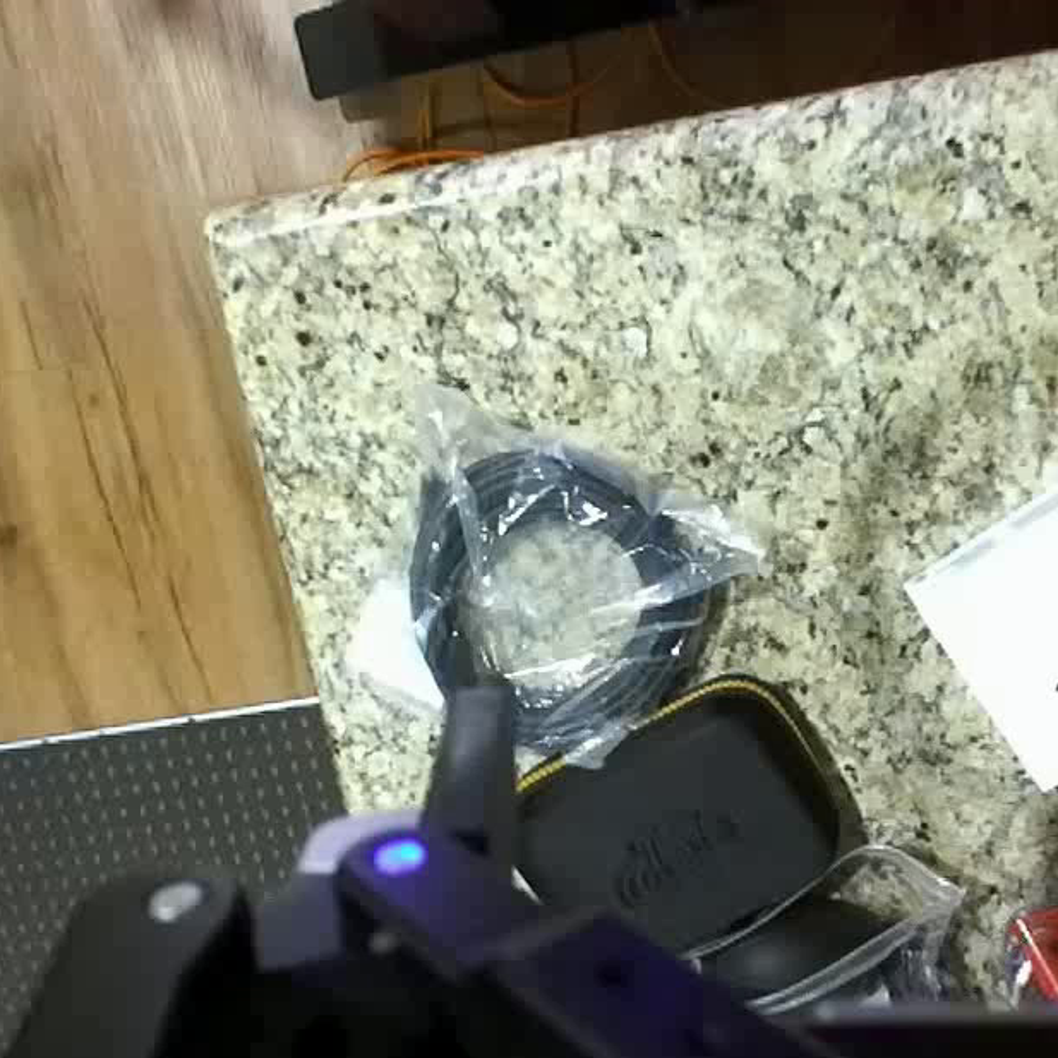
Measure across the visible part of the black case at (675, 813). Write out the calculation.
Real size ~ 9.9 cm
Edges: (631, 736), (741, 928)
Size in pixels = sqrt((741 - 631)**2 + (928 - 736)**2) = 221 px
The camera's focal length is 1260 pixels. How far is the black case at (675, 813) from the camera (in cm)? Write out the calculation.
Depth = focal length * real size / size in pixels = 1260 * 9.9 / 221 = 56.4 cm
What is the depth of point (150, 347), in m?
1.427
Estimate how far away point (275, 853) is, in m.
1.601
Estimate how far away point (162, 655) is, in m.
1.535
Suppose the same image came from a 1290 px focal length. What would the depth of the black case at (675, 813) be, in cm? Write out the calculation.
Depth = focal length * real size / size in pixels = 1290 * 9.9 / 221 = 57.8 cm
